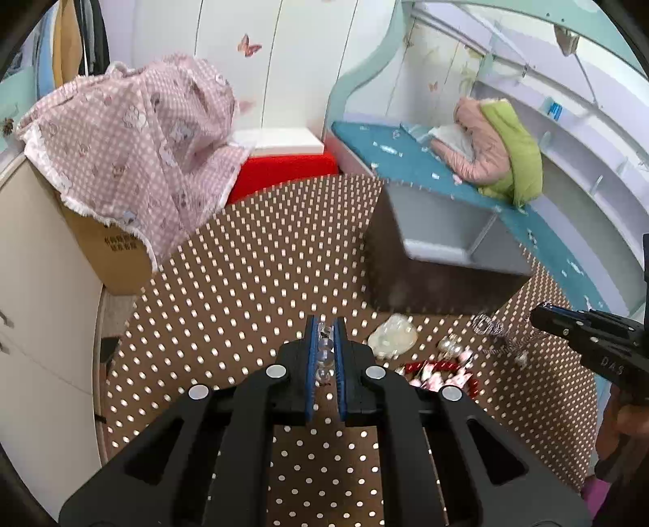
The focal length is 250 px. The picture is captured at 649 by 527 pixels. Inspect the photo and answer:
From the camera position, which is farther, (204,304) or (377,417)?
(204,304)

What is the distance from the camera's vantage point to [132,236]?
2.112 feet

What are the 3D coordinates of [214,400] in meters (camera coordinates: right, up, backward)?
(-0.032, -0.041, -0.059)

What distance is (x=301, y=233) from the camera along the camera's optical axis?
0.807 ft

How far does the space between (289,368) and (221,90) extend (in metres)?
1.10

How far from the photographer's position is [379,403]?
0.208ft

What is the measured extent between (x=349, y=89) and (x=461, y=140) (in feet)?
2.34

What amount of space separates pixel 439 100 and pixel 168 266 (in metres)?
1.95

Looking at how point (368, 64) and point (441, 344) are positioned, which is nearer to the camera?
point (441, 344)

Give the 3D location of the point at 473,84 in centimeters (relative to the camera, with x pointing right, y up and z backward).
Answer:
(116.1, 138.7, -131.6)

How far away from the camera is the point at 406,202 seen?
0.23 meters

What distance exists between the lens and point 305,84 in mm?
1125

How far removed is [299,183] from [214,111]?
0.82 metres

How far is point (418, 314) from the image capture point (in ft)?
0.67

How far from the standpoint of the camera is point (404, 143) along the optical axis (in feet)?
4.29

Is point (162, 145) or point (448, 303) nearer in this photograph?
point (448, 303)

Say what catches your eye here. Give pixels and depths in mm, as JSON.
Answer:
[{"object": "pearl brooch", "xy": [325, 353], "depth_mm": 119}, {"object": "pale jade pendant", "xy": [394, 337], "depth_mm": 177}, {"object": "white board", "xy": [284, 141], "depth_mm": 1135}, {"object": "polka-dot table", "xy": [252, 284], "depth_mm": 197}, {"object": "pink checked cloth", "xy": [138, 142], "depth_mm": 437}, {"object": "grey open box", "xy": [442, 235], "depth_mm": 258}]

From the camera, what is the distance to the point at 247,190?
3.727 feet
